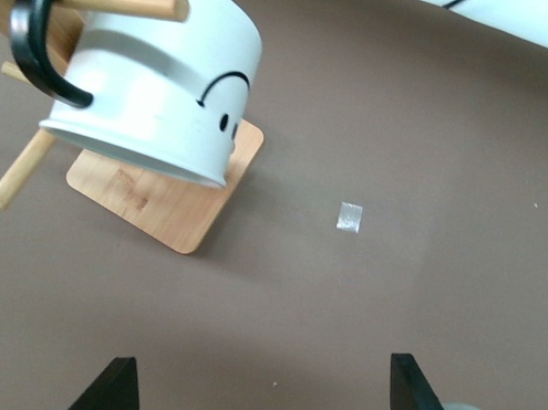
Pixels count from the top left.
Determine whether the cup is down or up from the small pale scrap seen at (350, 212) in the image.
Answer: Up
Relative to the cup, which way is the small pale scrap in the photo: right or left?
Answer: Right
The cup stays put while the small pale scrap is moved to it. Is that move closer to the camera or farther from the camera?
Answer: Closer
